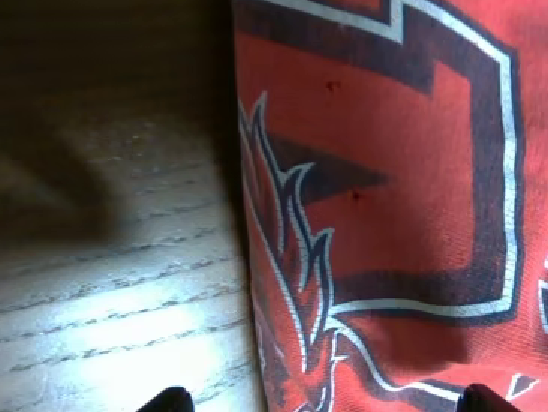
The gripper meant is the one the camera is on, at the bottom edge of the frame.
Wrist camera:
forward end effector travel left to the cloth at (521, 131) = 0.028 metres
the cloth L-R distance from jaws = Right by 0.041 metres
